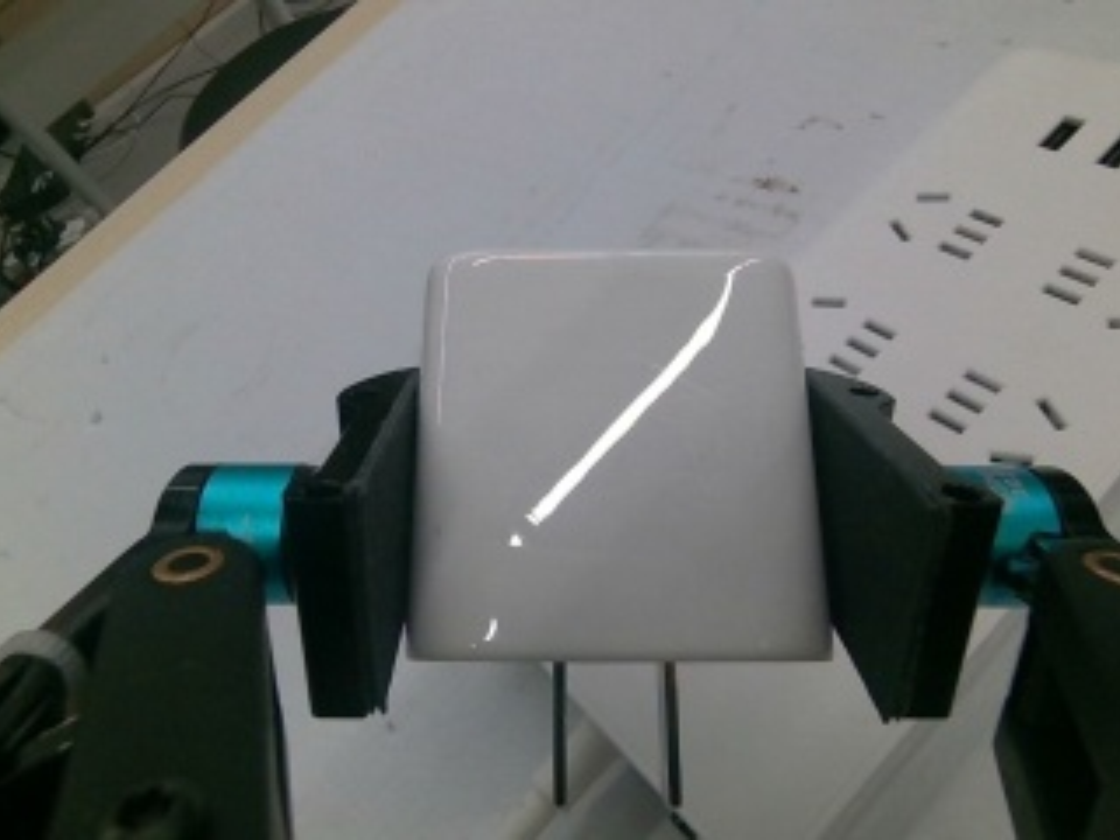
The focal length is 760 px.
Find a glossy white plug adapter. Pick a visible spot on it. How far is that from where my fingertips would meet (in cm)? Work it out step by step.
Where the fingertips would meet: pixel (604, 470), depth ≈ 11.4 cm
Glossy white plug adapter: pixel (617, 547), depth ≈ 7.6 cm
Ahead = object depth − fingertip depth = 7.6 − 11.4 = -3.8 cm
Right of the fingertips ≈ -0.2 cm
Down from the fingertips ≈ 0.5 cm
Distance = √(ahead² + right² + down²) = √((-3.8)² + (-0.2)² + 0.5²) = 3.8 cm
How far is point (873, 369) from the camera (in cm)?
17.2
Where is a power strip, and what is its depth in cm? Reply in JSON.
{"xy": [1037, 285], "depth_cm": 17.1}
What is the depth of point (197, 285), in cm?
32.7
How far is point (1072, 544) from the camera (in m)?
0.06
